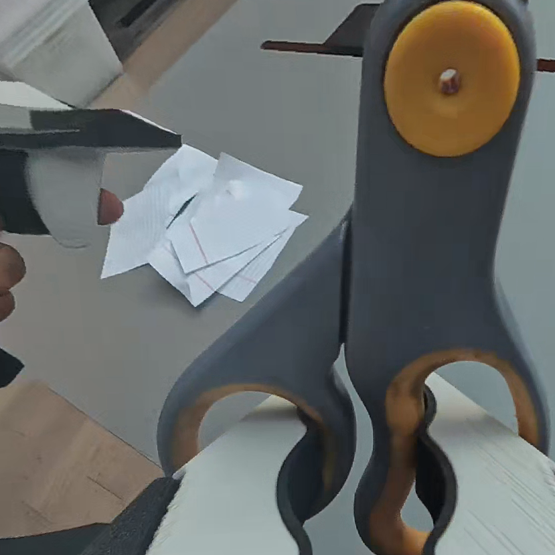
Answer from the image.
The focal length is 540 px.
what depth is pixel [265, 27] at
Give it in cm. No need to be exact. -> ~99 centimetres
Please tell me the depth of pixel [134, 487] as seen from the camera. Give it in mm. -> ~1455 millimetres
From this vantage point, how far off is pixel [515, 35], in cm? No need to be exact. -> ~7 centimetres
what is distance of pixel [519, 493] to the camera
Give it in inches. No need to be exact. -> ~3 inches
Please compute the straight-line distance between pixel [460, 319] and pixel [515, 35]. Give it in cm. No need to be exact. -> ~4 centimetres
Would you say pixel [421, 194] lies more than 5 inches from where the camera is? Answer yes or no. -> no
